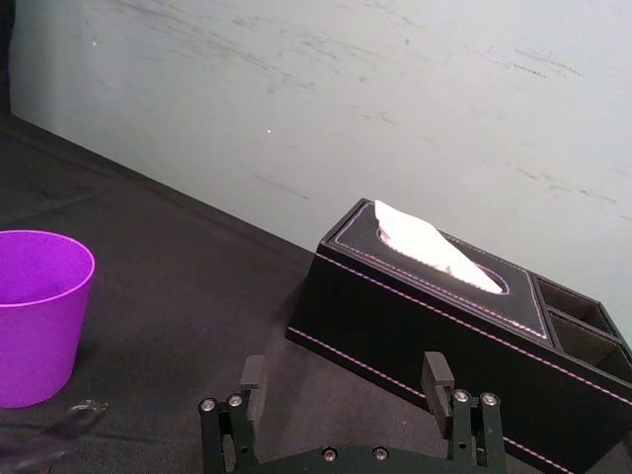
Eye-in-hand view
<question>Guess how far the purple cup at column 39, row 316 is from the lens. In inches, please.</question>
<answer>Somewhere near 7.0 inches.</answer>
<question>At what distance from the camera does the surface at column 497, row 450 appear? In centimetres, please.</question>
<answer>Around 13.2 centimetres.</answer>
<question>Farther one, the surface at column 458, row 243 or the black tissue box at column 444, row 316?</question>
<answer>That's the surface at column 458, row 243.</answer>
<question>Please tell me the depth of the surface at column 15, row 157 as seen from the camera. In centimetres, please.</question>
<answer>I'd estimate 43.1 centimetres.</answer>
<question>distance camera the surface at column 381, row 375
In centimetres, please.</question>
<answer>Close to 30.6 centimetres.</answer>
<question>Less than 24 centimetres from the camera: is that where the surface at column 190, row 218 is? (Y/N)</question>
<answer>N</answer>
